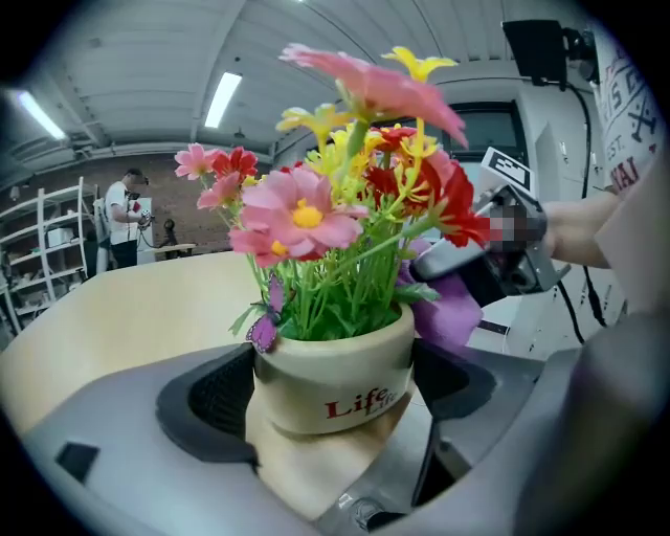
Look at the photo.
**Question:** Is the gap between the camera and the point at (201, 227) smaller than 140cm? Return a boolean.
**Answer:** false

